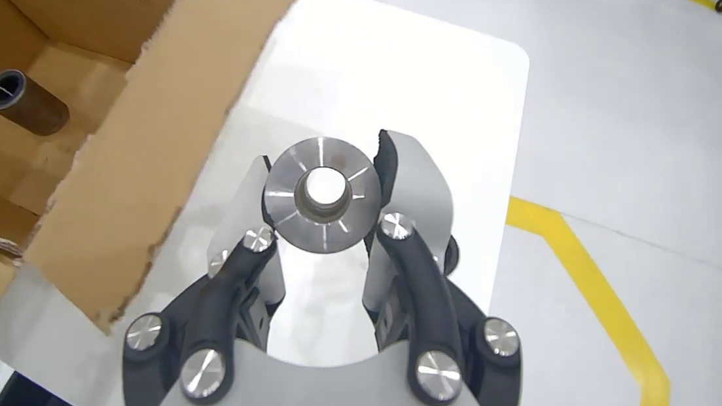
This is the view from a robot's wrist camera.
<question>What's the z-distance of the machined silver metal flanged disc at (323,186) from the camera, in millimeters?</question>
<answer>99 mm</answer>
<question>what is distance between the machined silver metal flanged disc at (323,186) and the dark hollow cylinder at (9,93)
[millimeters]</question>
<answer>448 mm</answer>
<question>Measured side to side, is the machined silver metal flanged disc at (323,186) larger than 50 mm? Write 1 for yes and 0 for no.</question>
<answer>0</answer>
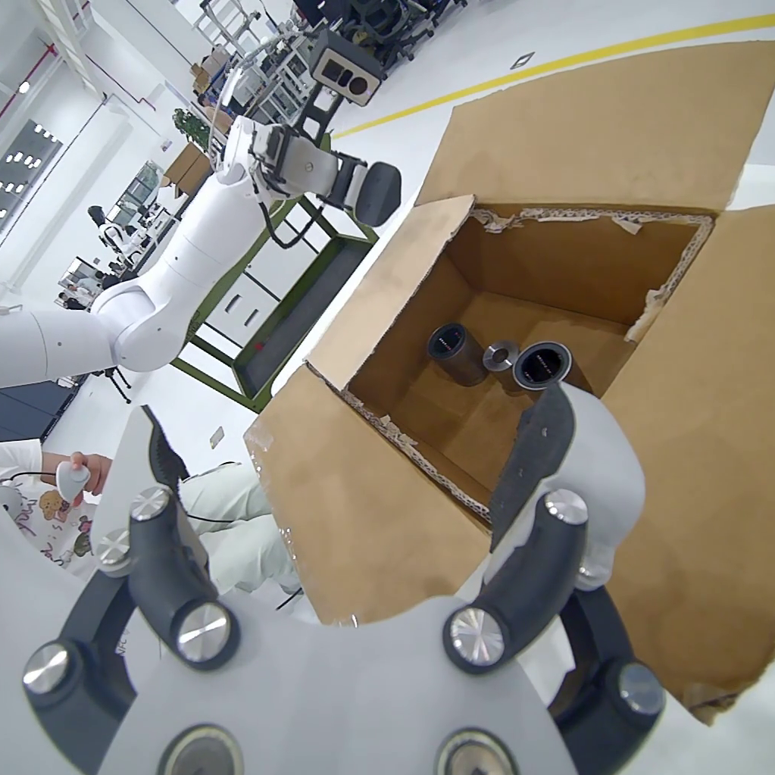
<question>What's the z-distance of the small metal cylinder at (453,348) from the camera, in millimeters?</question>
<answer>436 mm</answer>
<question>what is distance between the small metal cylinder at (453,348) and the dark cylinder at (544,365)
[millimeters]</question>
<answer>120 mm</answer>
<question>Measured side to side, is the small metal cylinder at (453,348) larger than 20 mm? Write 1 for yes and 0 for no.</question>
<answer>1</answer>
